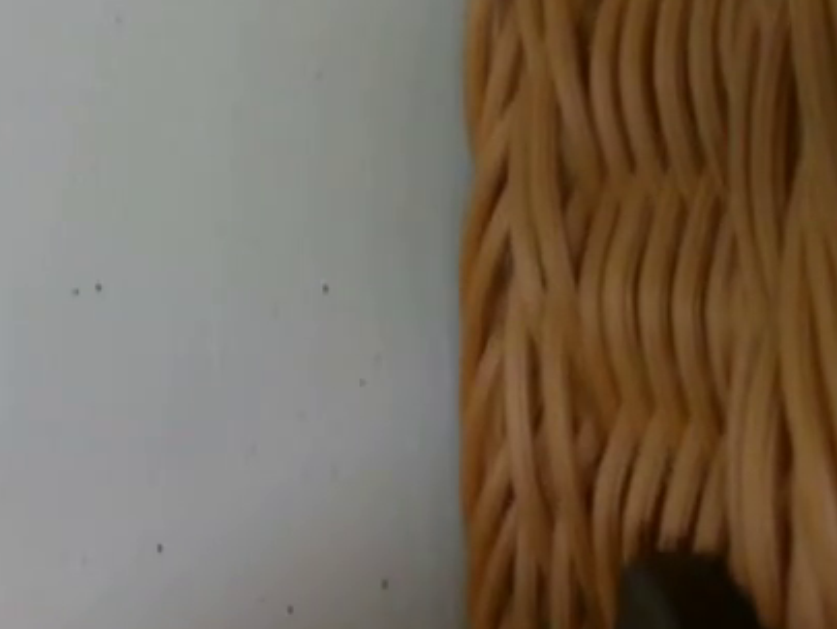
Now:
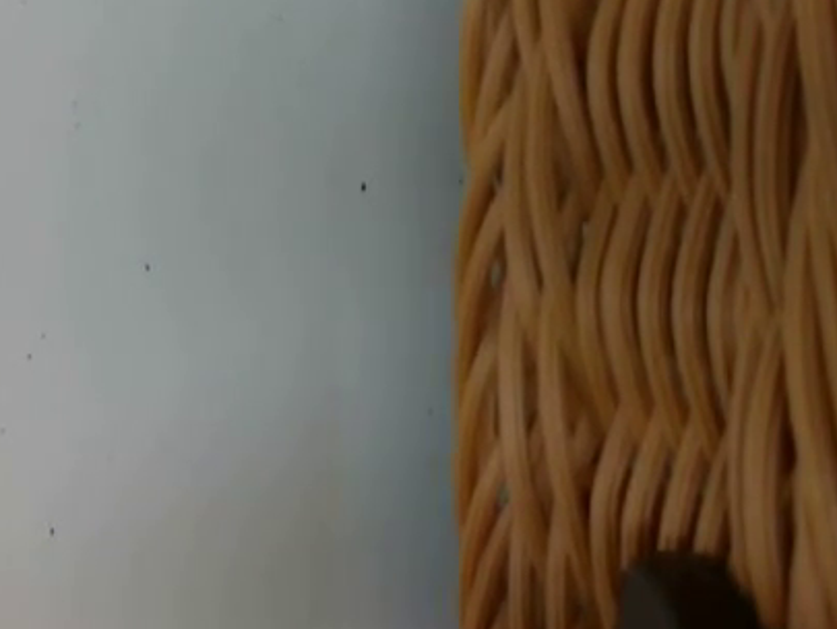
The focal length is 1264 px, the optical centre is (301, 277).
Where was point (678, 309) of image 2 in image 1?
moved
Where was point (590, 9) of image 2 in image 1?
moved
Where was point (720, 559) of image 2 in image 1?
on the gripper
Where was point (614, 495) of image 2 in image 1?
moved
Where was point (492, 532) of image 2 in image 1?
moved
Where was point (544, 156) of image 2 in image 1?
moved
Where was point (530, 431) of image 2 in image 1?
moved
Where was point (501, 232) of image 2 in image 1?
moved
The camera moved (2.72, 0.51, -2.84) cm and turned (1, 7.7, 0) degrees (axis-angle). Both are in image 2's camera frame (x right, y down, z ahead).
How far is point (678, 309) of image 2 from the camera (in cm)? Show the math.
In image 1: it moved, so can't triangulate
Depth by eye ≈ 11.5 cm
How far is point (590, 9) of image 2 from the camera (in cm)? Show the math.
In image 1: it moved, so can't triangulate
Depth by eye ≈ 12.6 cm
